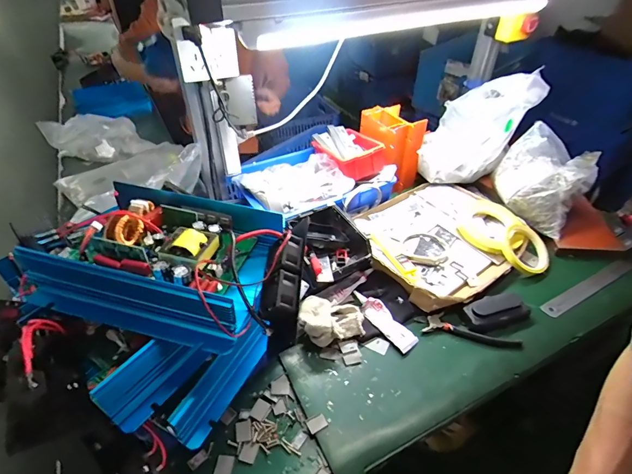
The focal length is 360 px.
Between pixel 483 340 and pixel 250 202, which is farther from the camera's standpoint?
pixel 250 202

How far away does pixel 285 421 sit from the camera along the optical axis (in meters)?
0.46

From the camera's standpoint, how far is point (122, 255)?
0.36m

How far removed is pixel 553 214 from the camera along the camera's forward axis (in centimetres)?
66.0

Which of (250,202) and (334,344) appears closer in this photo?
(334,344)

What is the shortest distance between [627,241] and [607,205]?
1012 millimetres

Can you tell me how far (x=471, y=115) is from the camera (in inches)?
30.81

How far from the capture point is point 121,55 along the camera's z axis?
101.2 cm

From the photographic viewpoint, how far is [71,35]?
190.6 cm

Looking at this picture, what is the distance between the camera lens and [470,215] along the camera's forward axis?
2.330 ft

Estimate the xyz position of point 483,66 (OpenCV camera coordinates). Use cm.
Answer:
(40.1, -40.8, 87.1)

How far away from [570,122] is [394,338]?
149.2 cm

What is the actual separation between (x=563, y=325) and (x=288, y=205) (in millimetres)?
478

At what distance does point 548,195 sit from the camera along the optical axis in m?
0.67

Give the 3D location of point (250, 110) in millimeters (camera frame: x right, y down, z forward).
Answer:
(-110, -215, 618)

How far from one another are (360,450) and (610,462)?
254mm

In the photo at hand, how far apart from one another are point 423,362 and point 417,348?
24mm

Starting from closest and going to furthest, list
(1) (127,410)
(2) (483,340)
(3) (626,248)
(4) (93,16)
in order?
(1) (127,410)
(2) (483,340)
(3) (626,248)
(4) (93,16)

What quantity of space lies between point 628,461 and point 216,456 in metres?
0.42

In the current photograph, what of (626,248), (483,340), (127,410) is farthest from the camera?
(626,248)

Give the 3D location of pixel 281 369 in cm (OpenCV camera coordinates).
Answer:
(-4.9, 18.8, 51.4)

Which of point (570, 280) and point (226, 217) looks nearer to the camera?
point (226, 217)

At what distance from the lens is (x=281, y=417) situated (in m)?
0.47
